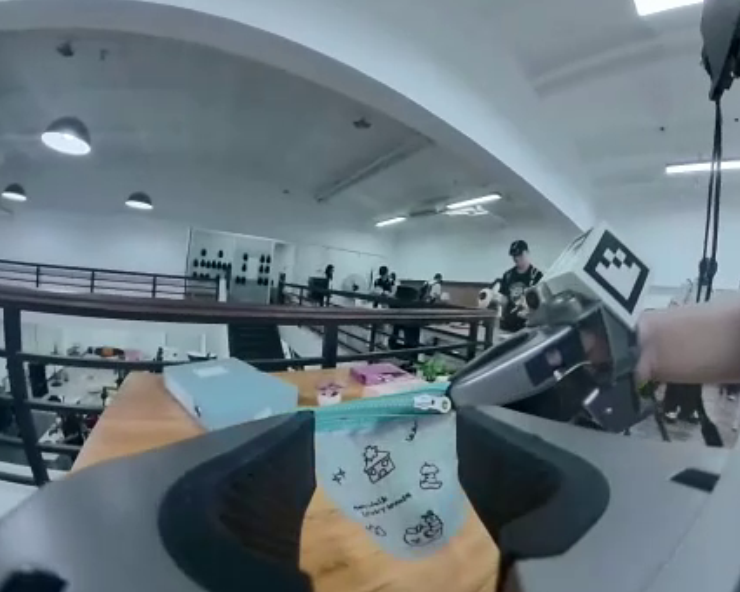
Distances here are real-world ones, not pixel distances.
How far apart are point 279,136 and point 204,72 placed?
1664 millimetres

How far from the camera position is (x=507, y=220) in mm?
5115

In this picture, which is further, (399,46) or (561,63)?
(561,63)

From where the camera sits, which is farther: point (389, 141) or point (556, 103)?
point (389, 141)

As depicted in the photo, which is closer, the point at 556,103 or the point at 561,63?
the point at 561,63

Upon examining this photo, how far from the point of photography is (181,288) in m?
5.548

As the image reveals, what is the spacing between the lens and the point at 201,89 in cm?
257.5

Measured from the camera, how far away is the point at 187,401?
0.547 meters

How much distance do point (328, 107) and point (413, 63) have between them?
2417 millimetres

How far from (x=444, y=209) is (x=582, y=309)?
5.373 meters

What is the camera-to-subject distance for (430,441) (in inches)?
7.05

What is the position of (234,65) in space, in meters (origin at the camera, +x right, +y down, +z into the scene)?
(-1.609, -2.647, 2.237)

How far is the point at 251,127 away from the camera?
3570 millimetres

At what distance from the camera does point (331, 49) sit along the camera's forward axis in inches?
36.70

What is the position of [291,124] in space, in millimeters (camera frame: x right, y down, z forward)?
(-1233, -2635, 3527)

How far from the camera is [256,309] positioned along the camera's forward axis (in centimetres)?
97.7

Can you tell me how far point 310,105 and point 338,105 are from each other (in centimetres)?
39.2
